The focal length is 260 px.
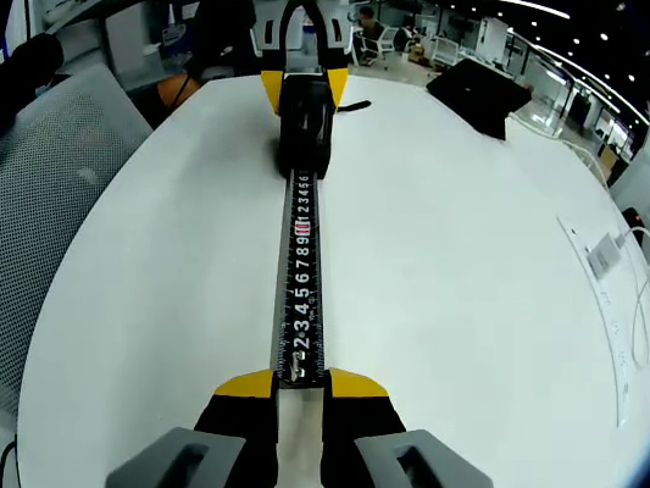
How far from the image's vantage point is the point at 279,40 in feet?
0.622

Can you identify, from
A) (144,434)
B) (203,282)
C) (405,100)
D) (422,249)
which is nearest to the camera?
(144,434)

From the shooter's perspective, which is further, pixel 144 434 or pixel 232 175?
pixel 232 175

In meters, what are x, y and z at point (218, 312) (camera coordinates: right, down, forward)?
(-0.065, 0.043, 0.145)

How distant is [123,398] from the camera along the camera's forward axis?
0.098m

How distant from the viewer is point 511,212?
0.789 feet

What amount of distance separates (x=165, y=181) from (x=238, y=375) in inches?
8.08

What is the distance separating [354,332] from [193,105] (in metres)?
0.443

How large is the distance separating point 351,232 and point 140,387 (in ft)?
0.600

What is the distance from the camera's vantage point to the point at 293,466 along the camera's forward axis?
0.310ft

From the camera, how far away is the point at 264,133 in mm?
289

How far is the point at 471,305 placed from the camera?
0.538ft

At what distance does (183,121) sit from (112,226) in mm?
223

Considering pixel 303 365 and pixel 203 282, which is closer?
pixel 303 365

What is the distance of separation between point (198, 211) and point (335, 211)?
116 millimetres

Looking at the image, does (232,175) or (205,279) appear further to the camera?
(232,175)

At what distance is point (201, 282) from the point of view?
0.157 metres

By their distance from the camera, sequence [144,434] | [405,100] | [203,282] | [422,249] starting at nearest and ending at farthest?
[144,434], [203,282], [422,249], [405,100]

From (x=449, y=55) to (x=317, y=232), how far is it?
17.789 ft

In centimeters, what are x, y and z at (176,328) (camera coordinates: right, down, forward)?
(-9.1, 5.3, 13.4)

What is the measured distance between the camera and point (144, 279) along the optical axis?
152 mm

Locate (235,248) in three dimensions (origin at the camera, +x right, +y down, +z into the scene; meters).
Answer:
(-0.064, 0.003, 0.178)

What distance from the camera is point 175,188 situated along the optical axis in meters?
0.215
